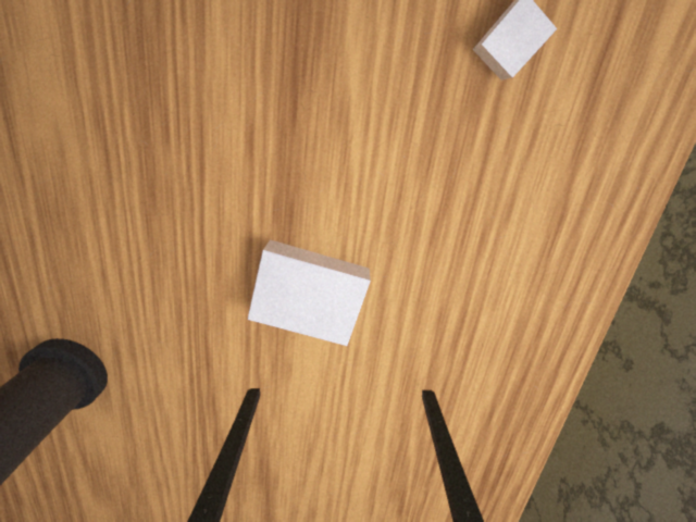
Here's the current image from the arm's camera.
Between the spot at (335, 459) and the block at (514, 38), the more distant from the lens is the spot at (335, 459).
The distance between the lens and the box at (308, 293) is 34.9 centimeters.
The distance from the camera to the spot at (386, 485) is 49.2 centimeters.
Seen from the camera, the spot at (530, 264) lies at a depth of 36.6 centimeters.
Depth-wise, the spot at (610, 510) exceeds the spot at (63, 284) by 19.0 centimeters.
